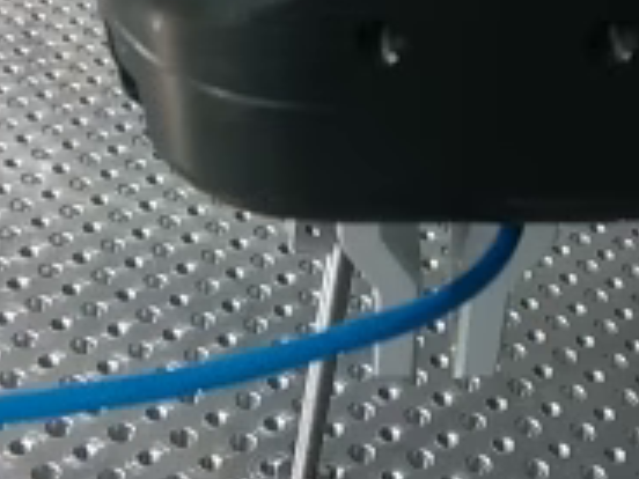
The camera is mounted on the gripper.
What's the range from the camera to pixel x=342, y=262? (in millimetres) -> Estimated at 275 millimetres.
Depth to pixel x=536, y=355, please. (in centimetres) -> The depth is 40.1 centimetres.
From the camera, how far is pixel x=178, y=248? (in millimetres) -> Roughly 428 millimetres.
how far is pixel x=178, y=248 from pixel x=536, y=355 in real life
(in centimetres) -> I'd say 14.9 centimetres.
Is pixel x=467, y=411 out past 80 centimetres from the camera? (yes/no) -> no
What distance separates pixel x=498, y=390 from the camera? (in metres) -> 0.383 metres from the camera.
